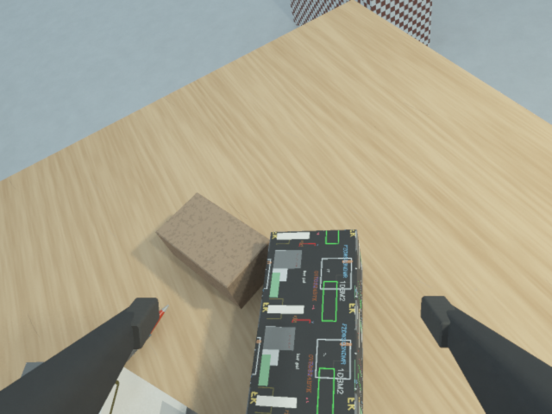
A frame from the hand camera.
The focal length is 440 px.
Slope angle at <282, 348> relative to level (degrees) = 0
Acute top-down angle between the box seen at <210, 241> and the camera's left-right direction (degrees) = 42
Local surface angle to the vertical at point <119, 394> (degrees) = 0
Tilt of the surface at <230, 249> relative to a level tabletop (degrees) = 0
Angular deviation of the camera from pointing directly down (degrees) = 39
